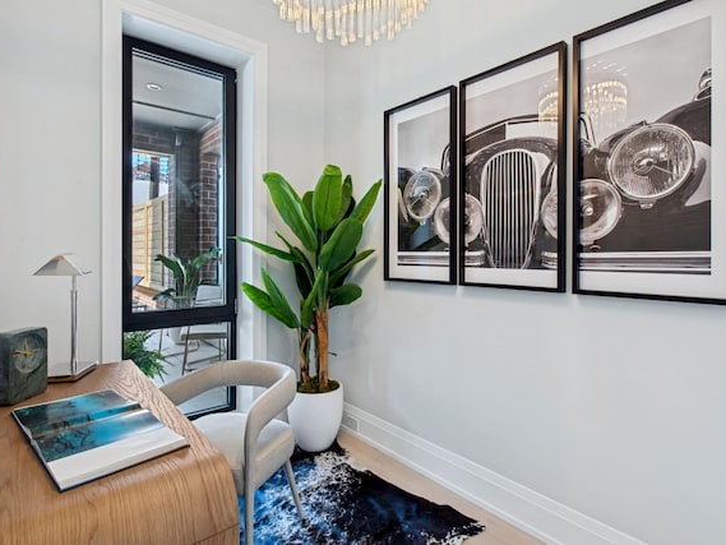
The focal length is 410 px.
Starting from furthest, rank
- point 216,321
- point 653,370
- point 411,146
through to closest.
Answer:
1. point 216,321
2. point 411,146
3. point 653,370

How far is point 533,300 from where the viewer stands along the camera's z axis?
5.86ft

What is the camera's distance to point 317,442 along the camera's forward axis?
2.48 meters

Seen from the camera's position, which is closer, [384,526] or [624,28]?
[624,28]

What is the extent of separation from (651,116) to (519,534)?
1778 millimetres

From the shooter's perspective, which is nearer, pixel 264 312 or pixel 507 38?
pixel 507 38

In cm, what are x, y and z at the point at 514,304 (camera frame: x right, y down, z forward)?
(70, 15, 186)

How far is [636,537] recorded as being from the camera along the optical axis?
1.48 metres

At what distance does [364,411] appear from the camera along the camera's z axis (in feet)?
8.88

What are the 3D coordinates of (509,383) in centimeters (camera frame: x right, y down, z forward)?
(69, 52, 188)

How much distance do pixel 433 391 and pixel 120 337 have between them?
1.74 m

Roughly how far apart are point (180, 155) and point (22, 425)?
194 cm

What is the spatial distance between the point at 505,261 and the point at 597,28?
974 millimetres

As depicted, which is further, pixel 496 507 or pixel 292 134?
pixel 292 134

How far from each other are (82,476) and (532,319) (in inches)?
64.8

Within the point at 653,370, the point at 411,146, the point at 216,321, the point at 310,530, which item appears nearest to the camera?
the point at 653,370

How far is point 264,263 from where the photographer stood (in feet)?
9.06

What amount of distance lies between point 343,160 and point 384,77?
0.60 m

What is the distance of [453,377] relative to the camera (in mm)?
2139

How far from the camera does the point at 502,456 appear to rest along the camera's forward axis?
1916mm

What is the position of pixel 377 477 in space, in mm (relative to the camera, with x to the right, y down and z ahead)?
(79, 1127, 2225)

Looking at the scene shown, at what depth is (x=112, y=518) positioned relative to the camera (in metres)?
0.81

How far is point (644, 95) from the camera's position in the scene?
143 cm
